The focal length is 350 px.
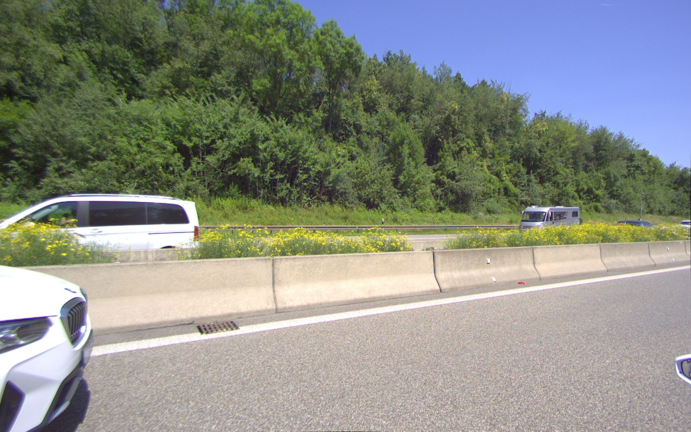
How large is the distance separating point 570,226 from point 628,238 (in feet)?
9.18

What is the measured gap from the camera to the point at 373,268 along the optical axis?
6726 mm

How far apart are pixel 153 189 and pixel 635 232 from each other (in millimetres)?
30898

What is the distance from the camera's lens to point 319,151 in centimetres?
3923

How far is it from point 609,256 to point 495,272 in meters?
5.88

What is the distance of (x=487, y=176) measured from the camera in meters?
52.2

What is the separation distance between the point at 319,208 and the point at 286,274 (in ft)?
91.1

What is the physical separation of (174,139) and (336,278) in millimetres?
29720

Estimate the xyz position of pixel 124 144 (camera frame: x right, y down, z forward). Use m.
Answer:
(-16.57, -5.27, 26.21)

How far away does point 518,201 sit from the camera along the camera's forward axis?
55357 millimetres

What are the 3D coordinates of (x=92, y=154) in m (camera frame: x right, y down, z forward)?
(-18.92, -4.55, 26.22)

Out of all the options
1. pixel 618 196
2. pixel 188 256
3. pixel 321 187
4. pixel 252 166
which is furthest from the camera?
pixel 618 196

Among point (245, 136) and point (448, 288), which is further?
point (245, 136)

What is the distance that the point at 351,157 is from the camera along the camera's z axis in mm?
45011

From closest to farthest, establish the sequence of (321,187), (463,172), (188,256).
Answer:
(188,256)
(321,187)
(463,172)

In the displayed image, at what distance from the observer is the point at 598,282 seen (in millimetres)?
8554

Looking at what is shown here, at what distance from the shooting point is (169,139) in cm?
3133

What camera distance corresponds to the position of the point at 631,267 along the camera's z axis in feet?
36.9

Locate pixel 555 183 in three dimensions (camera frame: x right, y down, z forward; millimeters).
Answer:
(35642, -5826, 61052)

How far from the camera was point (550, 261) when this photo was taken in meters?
9.68

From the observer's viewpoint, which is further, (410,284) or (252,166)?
(252,166)

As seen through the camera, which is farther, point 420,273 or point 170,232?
point 170,232

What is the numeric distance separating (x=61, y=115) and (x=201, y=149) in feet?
34.1
